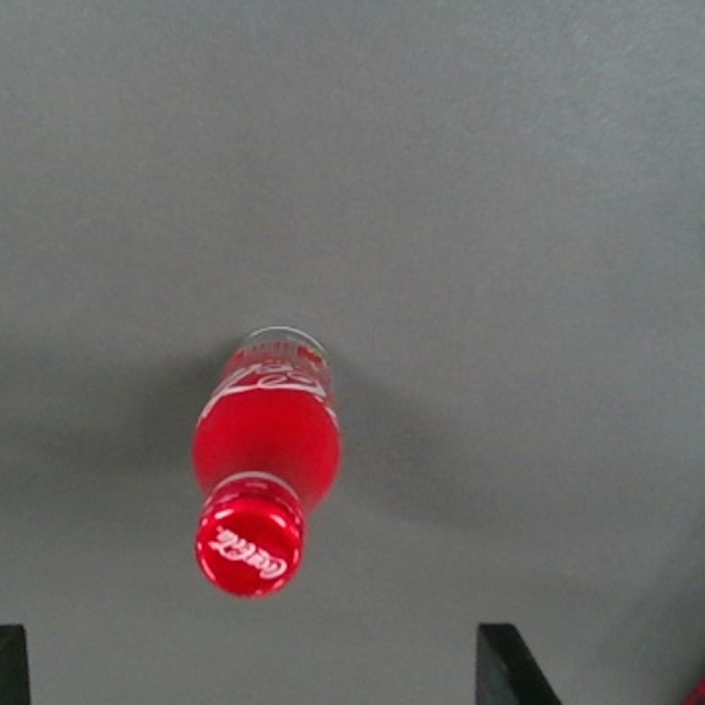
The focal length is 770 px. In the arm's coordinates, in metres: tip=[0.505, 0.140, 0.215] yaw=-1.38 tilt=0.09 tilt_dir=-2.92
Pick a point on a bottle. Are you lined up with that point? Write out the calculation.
Bottle: pixel (268, 430)
Where the gripper would land: (254, 549)
Gap right in the picture ≈ 0.002 m
Gap up in the picture ≈ 0.016 m
Picture right, in the arm's axes = (cos(yaw), sin(yaw)) = (cos(-1.38), sin(-1.38)) = (0.190, -0.982)
Picture up, in the arm's axes = (-sin(yaw), cos(yaw)) = (0.982, 0.190)
Move = gap right × picture right + gap up × picture up = 0.002 × (0.190, -0.982) + 0.016 × (0.982, 0.190) = (0.016, 0.001) m
Goal = tip + move = (0.505, 0.140) + (0.016, 0.001) = (0.521, 0.141) m
Distance to move = √(0.016² + 0.001²) = 0.016 m
Lined up (within 0.02 m)? 0.016 < 0.02, so yes
